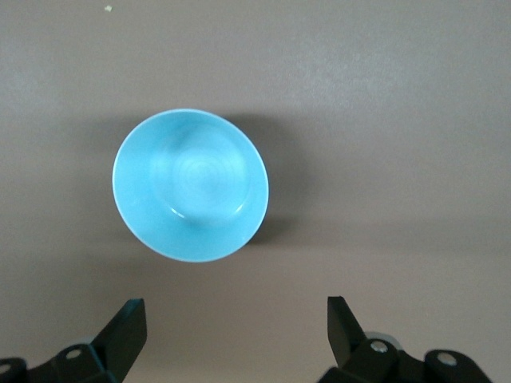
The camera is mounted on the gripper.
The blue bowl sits 28.4 cm from the camera.
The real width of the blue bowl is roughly 12.3 cm.
